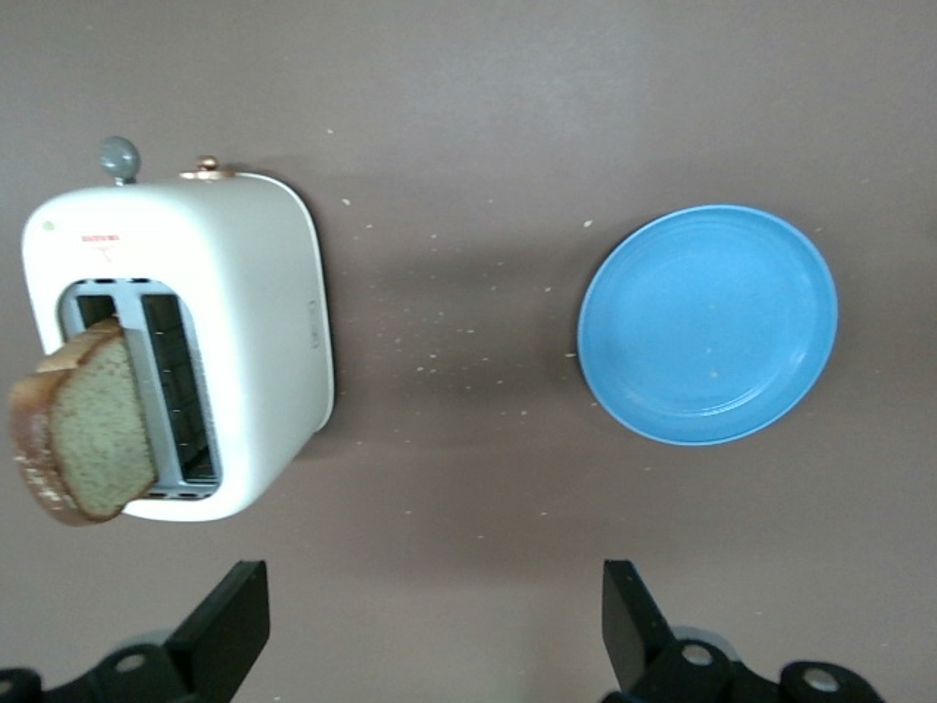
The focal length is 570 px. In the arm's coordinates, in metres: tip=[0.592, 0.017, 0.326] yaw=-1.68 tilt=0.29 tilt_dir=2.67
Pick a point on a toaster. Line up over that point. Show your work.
Toaster: at (202, 259)
Where the gripper would land: (502, 290)
Error right in the picture ≈ -0.162 m
Error up in the picture ≈ 0.058 m
Picture right, in the arm's axes = (cos(yaw), sin(yaw)) = (cos(-1.68), sin(-1.68)) = (-0.109, -0.994)
Picture up, in the arm's axes = (-sin(yaw), cos(yaw)) = (0.994, -0.109)
Move = error right × picture right + error up × picture up = -0.162 × (-0.109, -0.994) + 0.058 × (0.994, -0.109) = (0.075, 0.155) m
Goal = tip + move = (0.592, 0.017) + (0.075, 0.155) = (0.667, 0.172) m
Distance to move = √(0.075² + 0.155²) = 0.172 m
Already lined up (within 0.02 m)? 0.172 ≥ 0.02, so no
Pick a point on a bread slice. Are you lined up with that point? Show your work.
Bread slice: at (76, 413)
Where the gripper would land: (502, 290)
Error right in the picture ≈ -0.220 m
Error up in the picture ≈ -0.017 m
Picture right, in the arm's axes = (cos(yaw), sin(yaw)) = (cos(-1.68), sin(-1.68)) = (-0.109, -0.994)
Picture up, in the arm's axes = (-sin(yaw), cos(yaw)) = (0.994, -0.109)
Move = error right × picture right + error up × picture up = -0.220 × (-0.109, -0.994) + (-0.017) × (0.994, -0.109) = (0.007, 0.221) m
Goal = tip + move = (0.592, 0.017) + (0.007, 0.221) = (0.599, 0.238) m
Distance to move = √(0.007² + 0.221²) = 0.221 m
Lined up (within 0.02 m)? 0.221 ≥ 0.02, so no
